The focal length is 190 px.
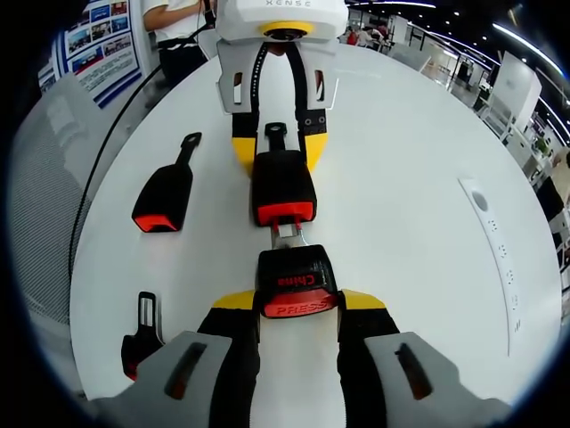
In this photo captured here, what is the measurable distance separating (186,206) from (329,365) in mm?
187

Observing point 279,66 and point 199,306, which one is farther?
point 279,66

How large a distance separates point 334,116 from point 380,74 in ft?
1.506

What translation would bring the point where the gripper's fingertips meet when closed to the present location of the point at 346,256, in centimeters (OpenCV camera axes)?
(4.2, -2.6, 2.3)

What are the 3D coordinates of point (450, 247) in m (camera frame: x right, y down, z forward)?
(0.176, 0.037, 0.149)

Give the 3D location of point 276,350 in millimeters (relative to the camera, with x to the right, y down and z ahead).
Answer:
(-9, 97, 108)

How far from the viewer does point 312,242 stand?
0.510ft

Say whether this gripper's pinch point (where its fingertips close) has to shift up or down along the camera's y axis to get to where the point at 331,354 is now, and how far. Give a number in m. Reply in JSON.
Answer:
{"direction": "down", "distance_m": 0.040}

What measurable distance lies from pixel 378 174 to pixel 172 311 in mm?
250

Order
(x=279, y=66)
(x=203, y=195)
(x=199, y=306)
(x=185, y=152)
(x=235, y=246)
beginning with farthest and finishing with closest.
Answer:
(x=279, y=66) > (x=185, y=152) > (x=203, y=195) > (x=235, y=246) > (x=199, y=306)

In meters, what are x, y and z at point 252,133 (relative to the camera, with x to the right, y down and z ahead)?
(-0.032, -0.069, 0.150)

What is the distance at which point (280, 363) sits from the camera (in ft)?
0.336

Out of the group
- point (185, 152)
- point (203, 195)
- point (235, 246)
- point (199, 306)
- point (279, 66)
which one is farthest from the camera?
point (279, 66)

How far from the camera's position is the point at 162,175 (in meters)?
0.161

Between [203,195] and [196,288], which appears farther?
[203,195]

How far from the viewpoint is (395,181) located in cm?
19.6

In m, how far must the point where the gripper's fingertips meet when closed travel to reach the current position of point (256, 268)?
0.039

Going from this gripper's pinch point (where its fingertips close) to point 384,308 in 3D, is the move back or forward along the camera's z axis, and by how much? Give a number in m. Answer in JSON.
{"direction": "back", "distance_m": 0.047}

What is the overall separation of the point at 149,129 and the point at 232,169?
0.262 metres

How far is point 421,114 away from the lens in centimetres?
31.1

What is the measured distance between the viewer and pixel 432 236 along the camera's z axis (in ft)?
0.515

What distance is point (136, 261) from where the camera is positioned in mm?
138

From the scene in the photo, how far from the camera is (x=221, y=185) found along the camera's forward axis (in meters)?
0.189

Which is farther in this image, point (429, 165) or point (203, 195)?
point (429, 165)

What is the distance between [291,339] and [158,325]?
111 mm

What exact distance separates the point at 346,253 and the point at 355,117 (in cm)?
23.3

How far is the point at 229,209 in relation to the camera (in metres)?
0.172
